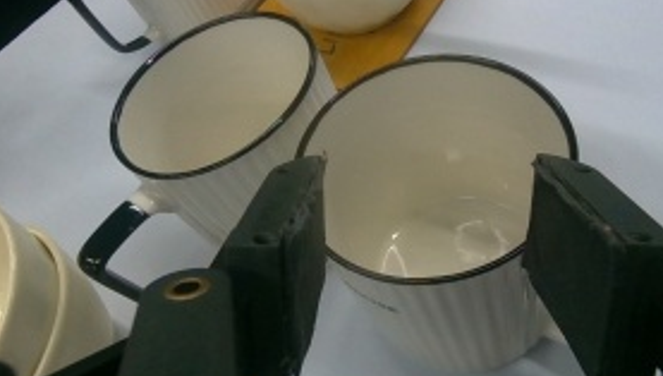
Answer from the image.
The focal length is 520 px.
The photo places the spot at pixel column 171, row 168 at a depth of twenty-four centimetres.
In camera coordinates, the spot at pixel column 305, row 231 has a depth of eight centimetres.
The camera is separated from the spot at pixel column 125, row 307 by twenty-nine centimetres.
